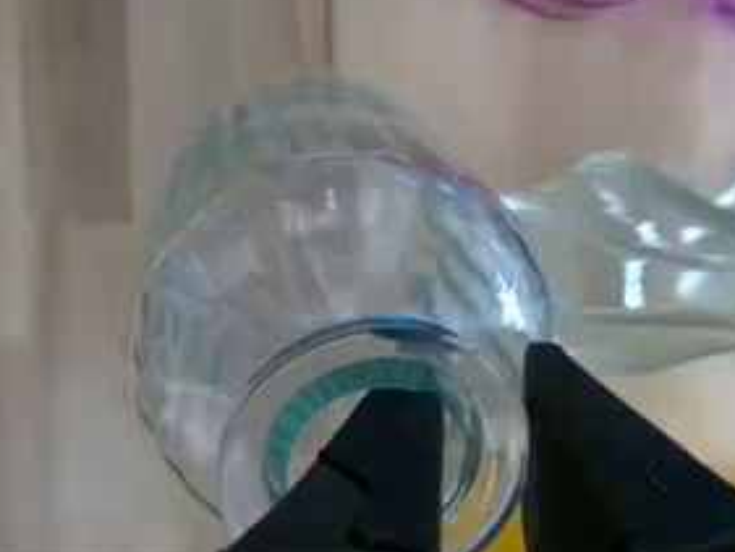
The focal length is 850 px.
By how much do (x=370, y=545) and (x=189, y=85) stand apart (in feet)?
1.106

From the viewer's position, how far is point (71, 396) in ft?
1.210

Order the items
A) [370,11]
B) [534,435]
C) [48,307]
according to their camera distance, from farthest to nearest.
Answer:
[48,307] → [370,11] → [534,435]

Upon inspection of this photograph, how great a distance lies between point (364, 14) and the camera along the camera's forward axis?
0.794ft

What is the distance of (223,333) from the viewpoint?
108 millimetres

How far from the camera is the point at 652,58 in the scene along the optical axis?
0.860ft

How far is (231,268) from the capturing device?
11.0 cm

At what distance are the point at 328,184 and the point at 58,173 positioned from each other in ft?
0.918

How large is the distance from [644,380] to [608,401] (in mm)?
193

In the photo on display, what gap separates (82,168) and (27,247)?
40 millimetres

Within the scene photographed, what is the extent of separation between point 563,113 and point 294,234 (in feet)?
0.551

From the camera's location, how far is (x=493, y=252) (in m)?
0.118

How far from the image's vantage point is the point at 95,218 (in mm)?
366

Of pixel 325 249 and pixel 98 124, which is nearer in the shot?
pixel 325 249

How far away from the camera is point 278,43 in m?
0.380

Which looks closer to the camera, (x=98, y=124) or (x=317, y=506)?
(x=317, y=506)

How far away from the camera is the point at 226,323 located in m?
0.108

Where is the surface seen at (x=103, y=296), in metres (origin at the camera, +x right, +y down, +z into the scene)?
(-0.114, 0.009, 0.369)

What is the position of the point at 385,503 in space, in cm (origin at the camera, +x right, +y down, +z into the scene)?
(0.1, 1.8, 6.7)

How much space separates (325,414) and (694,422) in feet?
0.683

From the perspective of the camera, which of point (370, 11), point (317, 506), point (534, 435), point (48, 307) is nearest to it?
point (317, 506)

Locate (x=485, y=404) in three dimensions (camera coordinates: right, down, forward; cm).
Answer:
(1.4, 1.5, 10.0)

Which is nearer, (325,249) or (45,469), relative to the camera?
(325,249)
